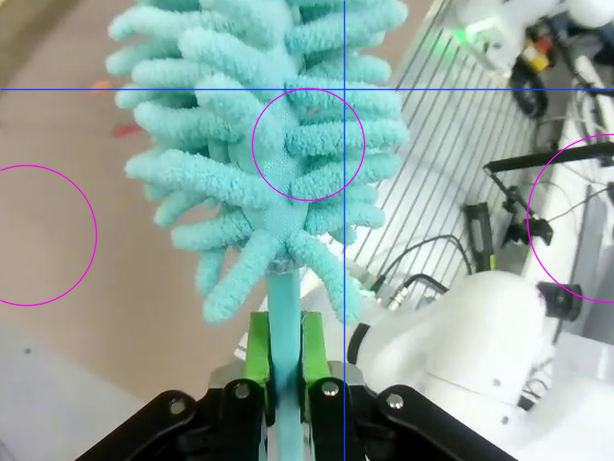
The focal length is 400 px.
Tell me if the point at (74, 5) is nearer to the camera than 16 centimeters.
no

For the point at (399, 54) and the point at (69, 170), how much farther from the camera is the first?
Approximately 19.4 centimeters.

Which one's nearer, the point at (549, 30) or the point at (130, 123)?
I'd say the point at (130, 123).

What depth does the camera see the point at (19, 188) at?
I'd say 37.0 centimeters.

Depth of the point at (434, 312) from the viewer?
Roughly 41.8 centimeters.

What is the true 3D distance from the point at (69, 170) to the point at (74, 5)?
Close to 21.9 centimeters.

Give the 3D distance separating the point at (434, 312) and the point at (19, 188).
Roughly 49.2 centimeters.

